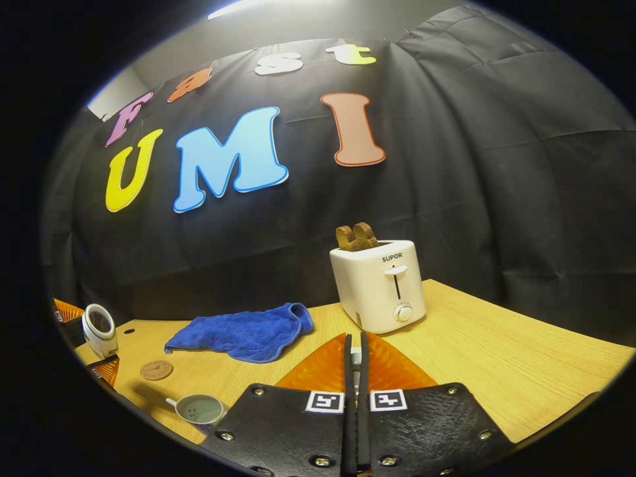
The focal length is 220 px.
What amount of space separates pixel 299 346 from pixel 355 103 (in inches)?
31.94

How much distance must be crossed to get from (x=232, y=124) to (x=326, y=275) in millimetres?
610

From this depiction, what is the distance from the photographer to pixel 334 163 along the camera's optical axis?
582 mm

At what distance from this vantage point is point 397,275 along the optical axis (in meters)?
0.31

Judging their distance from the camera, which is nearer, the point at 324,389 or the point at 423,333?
the point at 324,389

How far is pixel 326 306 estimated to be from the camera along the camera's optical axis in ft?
1.86

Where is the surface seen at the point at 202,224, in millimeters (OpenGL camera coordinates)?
(-334, 47, -542)

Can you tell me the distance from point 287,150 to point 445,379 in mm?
669

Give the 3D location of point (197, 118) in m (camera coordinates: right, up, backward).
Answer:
(-0.443, 0.466, -0.533)

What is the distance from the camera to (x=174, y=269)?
0.54 metres

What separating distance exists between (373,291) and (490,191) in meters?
0.41

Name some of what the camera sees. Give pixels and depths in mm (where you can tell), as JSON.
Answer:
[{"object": "blue cloth", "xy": [242, 334], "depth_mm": 386}, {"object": "table", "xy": [521, 358]}, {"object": "bottle", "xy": [100, 329]}, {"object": "open teapot", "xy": [199, 408]}, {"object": "round coaster", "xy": [156, 370]}, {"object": "teapot lid", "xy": [356, 358]}]

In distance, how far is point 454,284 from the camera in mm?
526

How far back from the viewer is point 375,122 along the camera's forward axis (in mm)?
594

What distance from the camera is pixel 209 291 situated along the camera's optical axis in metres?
0.55

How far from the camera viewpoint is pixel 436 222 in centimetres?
56.3

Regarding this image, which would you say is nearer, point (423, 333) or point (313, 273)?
point (423, 333)

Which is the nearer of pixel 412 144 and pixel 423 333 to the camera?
pixel 423 333
